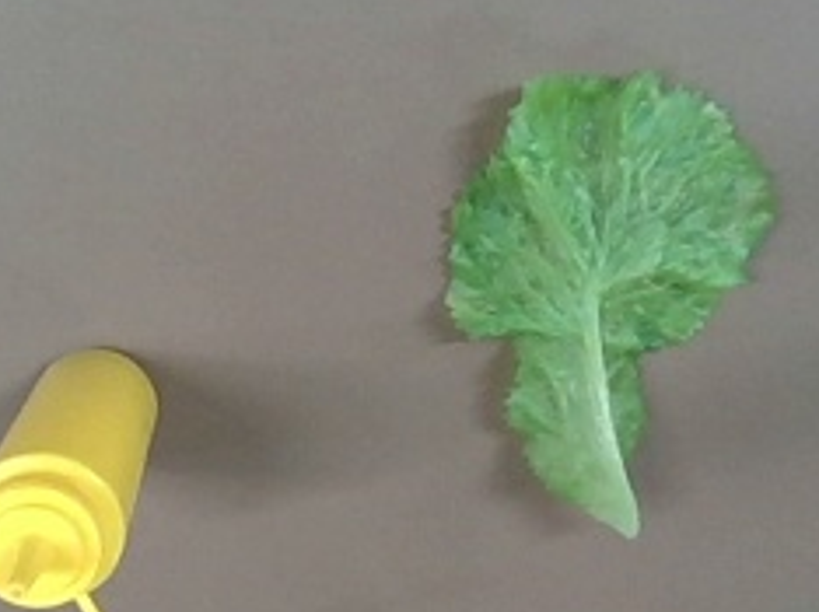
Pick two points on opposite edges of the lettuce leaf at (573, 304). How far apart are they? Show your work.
Real size ≈ 14.0 cm
Edge pixels: (517, 433), (669, 87)
Apparent size = √((669 - 517)² + (433 - 87)²) = 378 px
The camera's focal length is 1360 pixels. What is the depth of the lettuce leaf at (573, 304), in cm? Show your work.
Depth = focal length · real size / apparent size = 1360 · 14.0 / 378 = 50.4 cm
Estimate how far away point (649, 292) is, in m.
0.511
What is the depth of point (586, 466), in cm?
51.8
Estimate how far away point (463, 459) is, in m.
0.547
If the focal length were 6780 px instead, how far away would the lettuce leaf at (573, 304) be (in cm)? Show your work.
Depth = focal length · real size / apparent size = 6780 · 14.0 / 378 = 251.1 cm
